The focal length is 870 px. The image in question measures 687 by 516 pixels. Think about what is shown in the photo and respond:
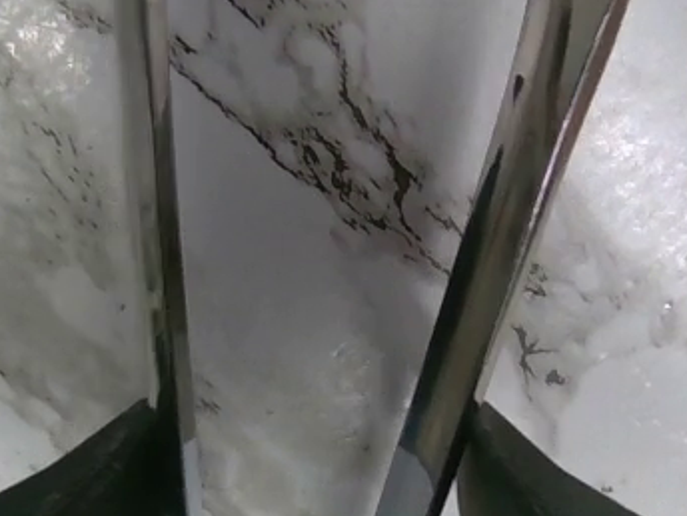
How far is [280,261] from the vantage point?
14.0 cm

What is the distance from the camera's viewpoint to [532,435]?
15.7cm

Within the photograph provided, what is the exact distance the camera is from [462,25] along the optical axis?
12.6 centimetres

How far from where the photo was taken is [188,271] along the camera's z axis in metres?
0.140

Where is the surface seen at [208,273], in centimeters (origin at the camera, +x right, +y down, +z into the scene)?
(-2.2, 0.3, 14.0)

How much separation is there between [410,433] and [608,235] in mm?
48

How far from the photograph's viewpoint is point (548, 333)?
14.8cm

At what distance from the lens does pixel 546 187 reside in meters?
0.138

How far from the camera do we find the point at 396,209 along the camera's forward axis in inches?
5.40

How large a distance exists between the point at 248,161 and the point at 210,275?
2.0 centimetres

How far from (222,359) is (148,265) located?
0.021 m

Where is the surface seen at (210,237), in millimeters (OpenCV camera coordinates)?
(-21, -3, 138)

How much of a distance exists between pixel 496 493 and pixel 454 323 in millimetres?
45

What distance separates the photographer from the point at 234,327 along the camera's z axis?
0.144 metres

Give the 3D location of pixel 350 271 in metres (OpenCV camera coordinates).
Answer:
(0.001, 0.002, 0.141)

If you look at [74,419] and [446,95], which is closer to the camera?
[446,95]

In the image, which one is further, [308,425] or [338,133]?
[308,425]

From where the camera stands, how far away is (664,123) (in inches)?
5.26

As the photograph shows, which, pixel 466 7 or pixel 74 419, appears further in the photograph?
pixel 74 419

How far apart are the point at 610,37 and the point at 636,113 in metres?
0.013

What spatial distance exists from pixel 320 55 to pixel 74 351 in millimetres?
64
